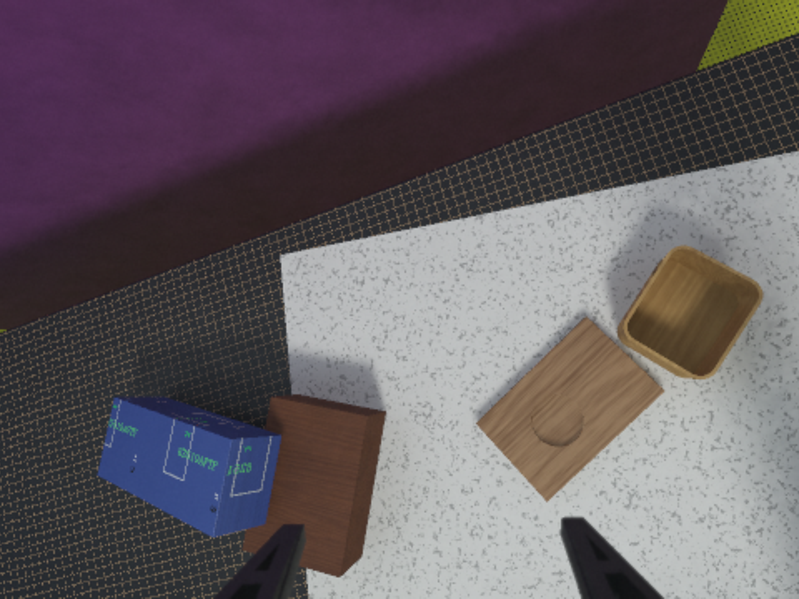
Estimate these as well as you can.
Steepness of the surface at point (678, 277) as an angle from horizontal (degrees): 1
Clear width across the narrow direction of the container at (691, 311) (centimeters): 6
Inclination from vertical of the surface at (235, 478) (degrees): 18
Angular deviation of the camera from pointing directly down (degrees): 19
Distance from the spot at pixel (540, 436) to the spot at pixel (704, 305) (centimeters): 17
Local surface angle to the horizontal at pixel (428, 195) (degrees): 0
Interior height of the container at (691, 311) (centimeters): 4
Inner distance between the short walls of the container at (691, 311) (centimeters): 8
